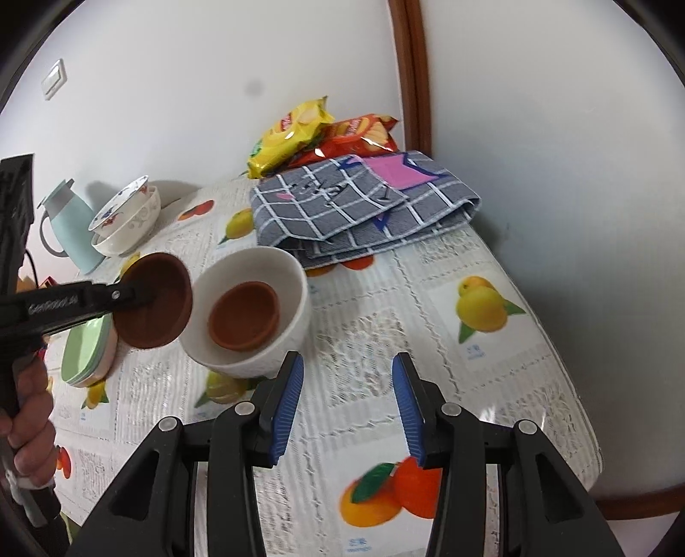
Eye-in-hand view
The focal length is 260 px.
### Work out how far the held brown bowl at (x=154, y=300) is from the camera's viewpoint.
151 mm

### Measured from the camera, is the point at (x=475, y=228) farther than the white bowl at (x=282, y=274)? (Y/N)
Y

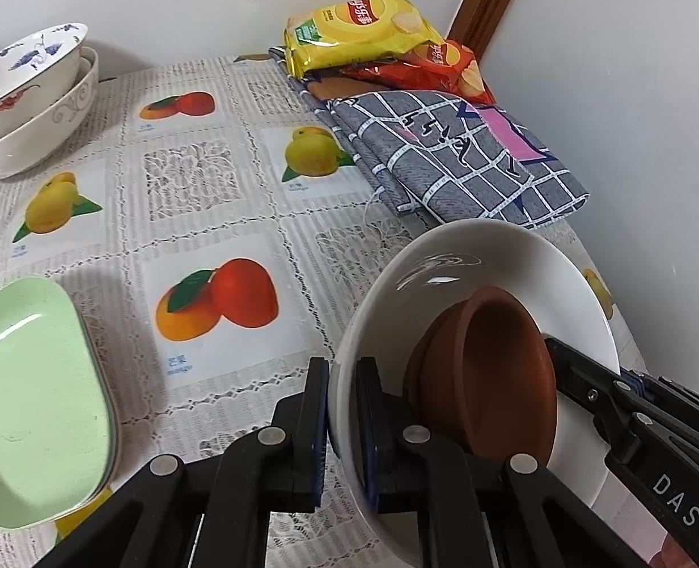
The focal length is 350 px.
### Work out how far the point at (x=316, y=566) is from the camera's viewpoint.
154 mm

### Measured from the camera, is the folded grey checked cloth at (x=460, y=157) farther than the fruit-print tablecloth at (x=211, y=203)? (Y/N)
Y

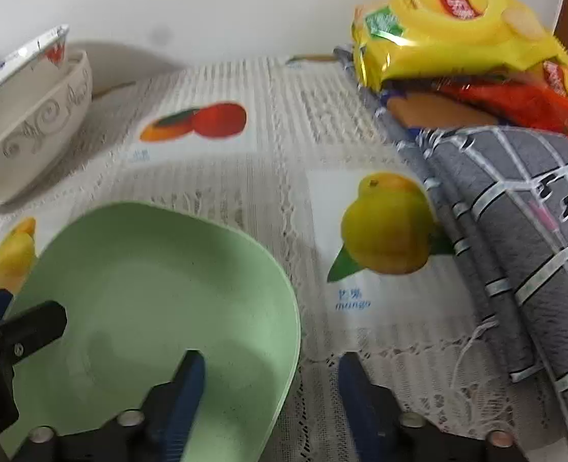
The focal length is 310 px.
### Work out how far the point at (x=364, y=295) is from the camera's viewpoint.
143 mm

### Measured from the camera, is the point at (x=386, y=135) farther than the point at (x=301, y=310)? (Y/N)
Y

